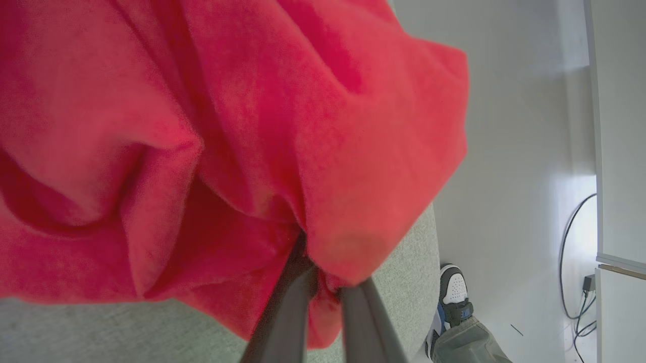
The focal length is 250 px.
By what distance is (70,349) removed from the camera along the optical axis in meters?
0.10

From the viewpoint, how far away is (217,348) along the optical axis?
11.8cm

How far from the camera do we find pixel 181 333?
0.11 meters

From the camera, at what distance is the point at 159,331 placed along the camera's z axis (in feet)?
0.35

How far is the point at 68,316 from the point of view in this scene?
94 mm

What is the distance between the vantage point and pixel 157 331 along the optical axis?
0.11m

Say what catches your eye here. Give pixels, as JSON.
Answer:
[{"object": "garment", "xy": [243, 125]}, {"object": "sneaker", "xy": [453, 297]}]
